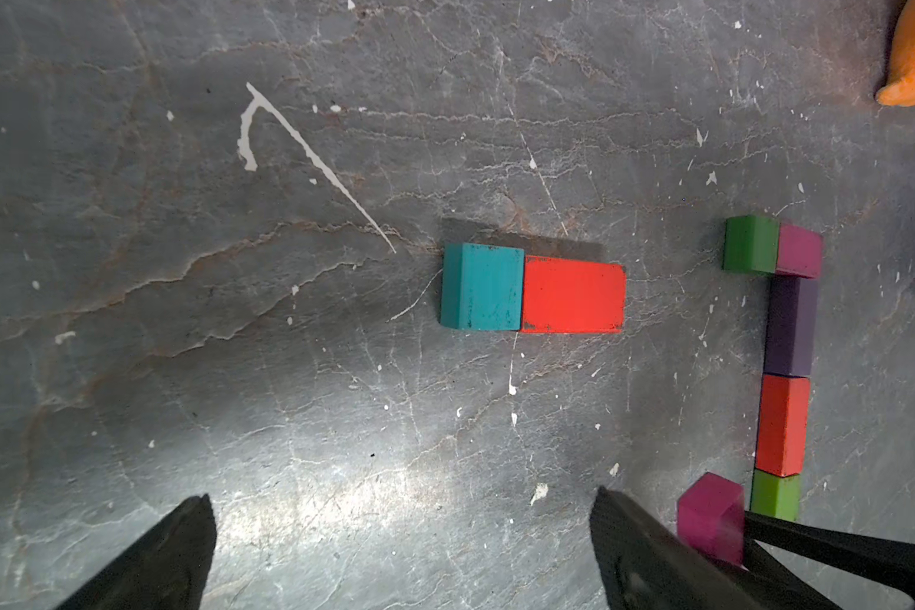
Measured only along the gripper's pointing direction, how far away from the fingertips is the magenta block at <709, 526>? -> Approximately 44 mm.
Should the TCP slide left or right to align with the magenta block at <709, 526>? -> Should be right.
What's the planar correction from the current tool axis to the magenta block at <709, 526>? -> You'd move 128 mm right and 66 mm down.
